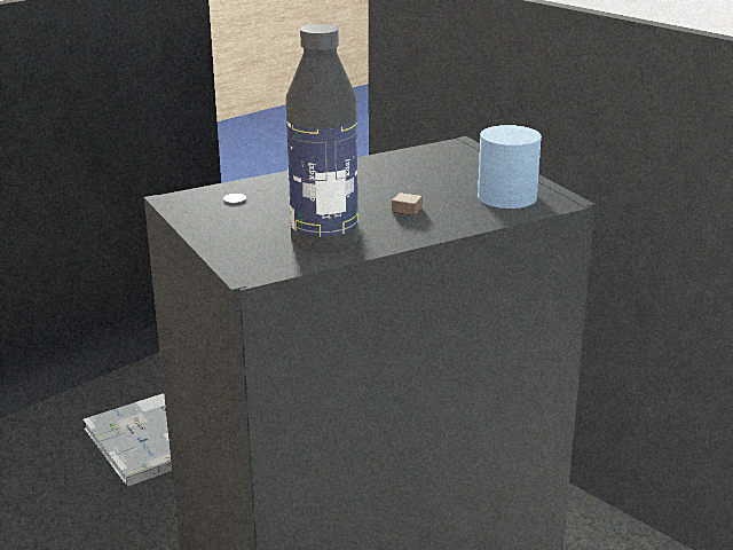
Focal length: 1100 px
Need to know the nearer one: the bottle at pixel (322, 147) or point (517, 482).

The bottle at pixel (322, 147)

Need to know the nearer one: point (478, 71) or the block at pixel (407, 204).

The block at pixel (407, 204)

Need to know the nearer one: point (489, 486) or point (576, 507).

Point (489, 486)

